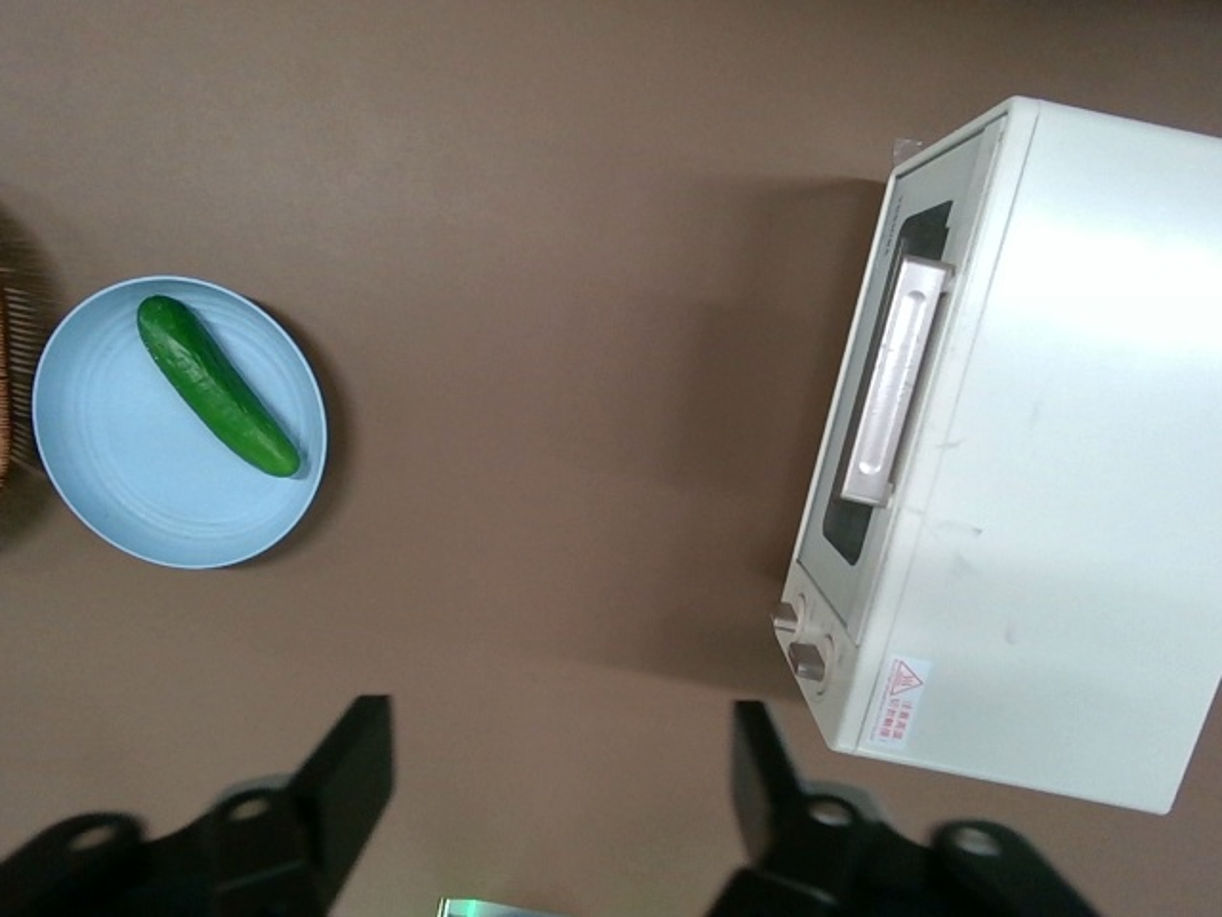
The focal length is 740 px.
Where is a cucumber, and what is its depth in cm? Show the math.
Position in the image: (218, 384)
Edges: (145, 299), (280, 477)
Size in pixels = sqrt((280 - 145)**2 + (477 - 299)**2) = 223 px
True size ~ 16.2 cm
Depth = focal length * true size / size in pixels = 740 * 16.2 / 223 = 53.8 cm
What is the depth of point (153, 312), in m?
0.54
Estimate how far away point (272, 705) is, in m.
0.63
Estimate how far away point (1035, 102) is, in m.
0.35
